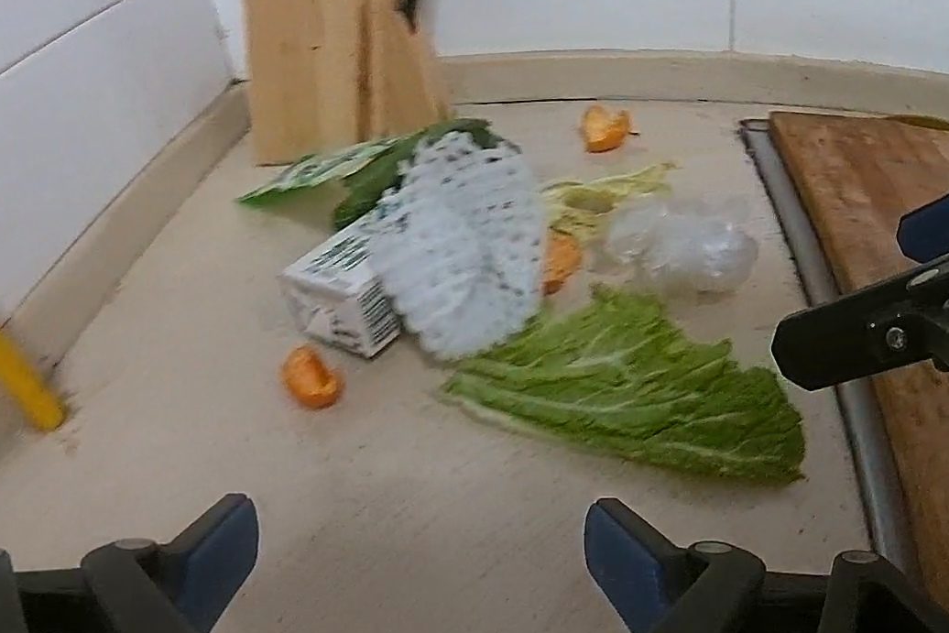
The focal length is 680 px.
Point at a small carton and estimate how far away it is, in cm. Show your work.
Location: (334, 295)
Opposite edges: (320, 245), (357, 353)
Size in the image = √((357 − 320)² + (353 − 245)²) = 114 px
Actual size ≈ 5.8 cm
Distance = focal length × actual size / size in the image = 680 × 5.8 / 114 = 34.6 cm
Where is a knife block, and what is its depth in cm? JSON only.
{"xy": [340, 67], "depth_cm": 45.4}
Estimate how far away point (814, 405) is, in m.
0.266
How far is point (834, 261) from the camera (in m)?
0.312
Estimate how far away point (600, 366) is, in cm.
30.8
